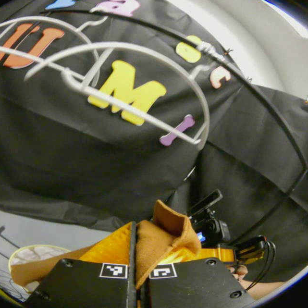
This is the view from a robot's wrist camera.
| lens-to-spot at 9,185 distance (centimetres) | 63.9 |
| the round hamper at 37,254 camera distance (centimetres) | 35.3 |
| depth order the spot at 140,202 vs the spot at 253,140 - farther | spot at 140,202 |
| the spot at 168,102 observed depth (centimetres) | 82.3 |
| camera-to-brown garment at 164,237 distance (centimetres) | 10.1 |
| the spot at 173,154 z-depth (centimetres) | 101.0 |
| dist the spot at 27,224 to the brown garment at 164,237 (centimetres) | 121.8 |
